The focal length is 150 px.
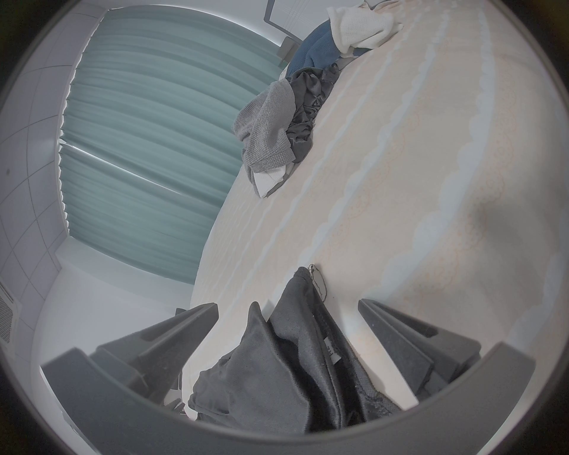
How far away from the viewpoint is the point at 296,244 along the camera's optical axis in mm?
178

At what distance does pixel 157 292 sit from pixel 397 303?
9.561 ft

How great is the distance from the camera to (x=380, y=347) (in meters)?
0.068

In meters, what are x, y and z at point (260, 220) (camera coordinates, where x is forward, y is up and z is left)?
(0.311, 0.013, 0.048)

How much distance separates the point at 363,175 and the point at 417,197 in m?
0.056

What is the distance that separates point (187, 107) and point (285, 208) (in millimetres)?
1586

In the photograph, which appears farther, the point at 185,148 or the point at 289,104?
the point at 185,148

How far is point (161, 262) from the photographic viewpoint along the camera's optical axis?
1903 millimetres

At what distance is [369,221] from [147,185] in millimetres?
2022

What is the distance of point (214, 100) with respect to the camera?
1053 mm

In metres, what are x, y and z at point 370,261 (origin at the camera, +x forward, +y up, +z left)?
(0.097, -0.024, -0.060)

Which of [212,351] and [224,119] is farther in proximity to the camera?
[224,119]

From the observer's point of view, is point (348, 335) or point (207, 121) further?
point (207, 121)

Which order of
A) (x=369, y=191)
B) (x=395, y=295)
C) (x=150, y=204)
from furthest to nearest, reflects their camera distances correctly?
(x=150, y=204)
(x=369, y=191)
(x=395, y=295)

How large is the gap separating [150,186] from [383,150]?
2005 millimetres

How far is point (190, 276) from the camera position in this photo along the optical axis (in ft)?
7.284

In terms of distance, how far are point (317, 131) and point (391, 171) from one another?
0.591 ft

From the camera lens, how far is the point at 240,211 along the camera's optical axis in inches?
21.07

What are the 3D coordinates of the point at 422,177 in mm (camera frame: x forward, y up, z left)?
(79, 34, -94)

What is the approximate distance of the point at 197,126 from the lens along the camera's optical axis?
1.153 m

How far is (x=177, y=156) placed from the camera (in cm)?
125.0

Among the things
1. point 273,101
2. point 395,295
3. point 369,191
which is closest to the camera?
point 395,295

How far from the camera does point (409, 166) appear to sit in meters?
0.089
